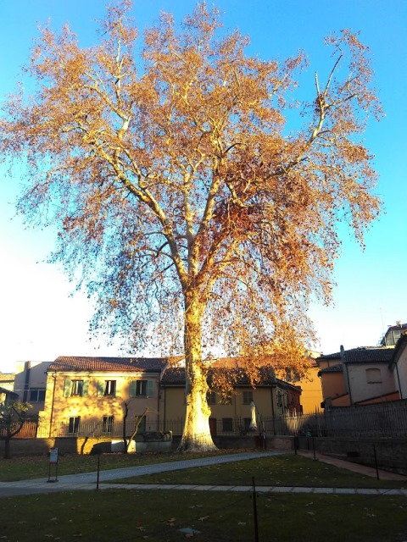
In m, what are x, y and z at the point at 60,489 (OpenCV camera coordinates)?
(-3.70, 5.65, 11.23)

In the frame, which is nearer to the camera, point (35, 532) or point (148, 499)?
point (35, 532)

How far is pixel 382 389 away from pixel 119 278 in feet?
87.0

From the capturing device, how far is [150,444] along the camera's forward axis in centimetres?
2444

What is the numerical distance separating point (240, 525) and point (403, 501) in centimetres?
353

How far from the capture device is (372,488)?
9875 millimetres

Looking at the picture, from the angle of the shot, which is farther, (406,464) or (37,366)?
(37,366)

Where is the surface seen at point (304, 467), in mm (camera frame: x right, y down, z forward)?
(3197, 6221, 13688)

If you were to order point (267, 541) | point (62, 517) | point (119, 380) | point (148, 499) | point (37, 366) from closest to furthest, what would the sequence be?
point (267, 541)
point (62, 517)
point (148, 499)
point (119, 380)
point (37, 366)

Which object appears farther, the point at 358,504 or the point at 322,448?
the point at 322,448

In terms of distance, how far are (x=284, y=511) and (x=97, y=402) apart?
1218 inches

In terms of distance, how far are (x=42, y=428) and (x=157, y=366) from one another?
10774mm

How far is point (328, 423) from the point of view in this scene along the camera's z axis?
20.2 metres

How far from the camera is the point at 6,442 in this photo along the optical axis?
24.8 meters

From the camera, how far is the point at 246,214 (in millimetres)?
20734

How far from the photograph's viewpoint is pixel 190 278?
2145 cm

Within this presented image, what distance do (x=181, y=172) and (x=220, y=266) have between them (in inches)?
246

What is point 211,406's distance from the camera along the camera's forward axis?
118ft

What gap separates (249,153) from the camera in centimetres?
2106

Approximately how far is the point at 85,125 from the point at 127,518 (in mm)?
19447

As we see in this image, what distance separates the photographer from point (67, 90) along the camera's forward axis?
21.3 meters

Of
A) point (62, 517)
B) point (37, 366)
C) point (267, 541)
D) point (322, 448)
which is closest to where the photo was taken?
point (267, 541)

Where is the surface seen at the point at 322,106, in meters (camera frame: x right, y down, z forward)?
(6.05, -8.38, 22.03)
